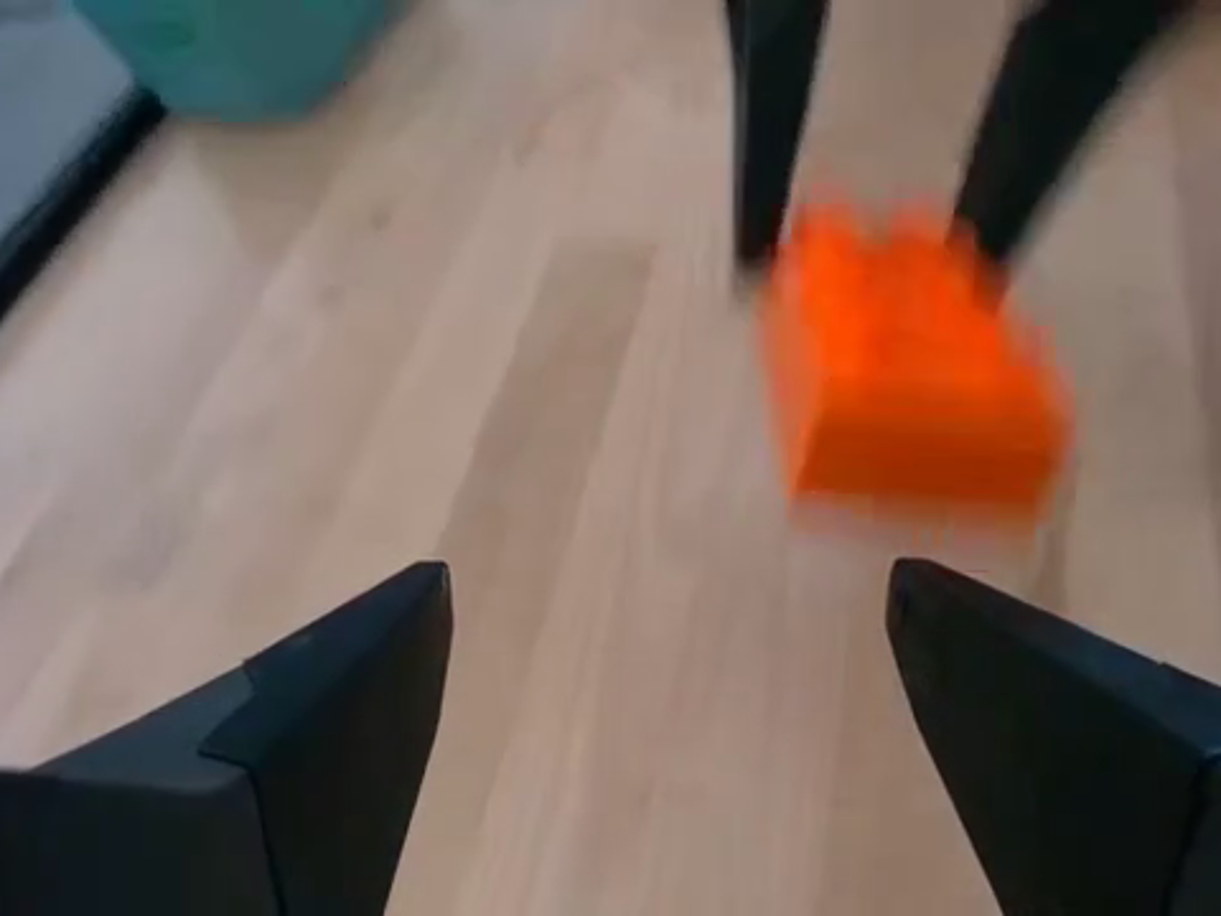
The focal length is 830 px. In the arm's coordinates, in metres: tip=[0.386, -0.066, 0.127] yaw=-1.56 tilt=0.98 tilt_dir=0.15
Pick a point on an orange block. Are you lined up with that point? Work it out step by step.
Orange block: at (919, 395)
Where the gripper would land if it went straight down: (740, 826)
Error right in the image ≈ 0.033 m
Error up in the image ≈ 0.014 m
Image right, in the arm's axes = (cos(yaw), sin(yaw)) = (cos(-1.56), sin(-1.56)) = (0.011, -1.000)
Image up, in the arm's axes = (-sin(yaw), cos(yaw)) = (1.000, 0.011)
Move = error right · image right + error up · image up = 0.033 · (0.011, -1.000) + 0.014 · (1.000, 0.011) = (0.014, -0.033) m
Target = tip + move = (0.386, -0.066) + (0.014, -0.033) = (0.400, -0.099) m
Length of the move = √(0.014² + (-0.033)²) = 0.036 m
Lined up (within 0.02 m)? 0.036 ≥ 0.02, so no
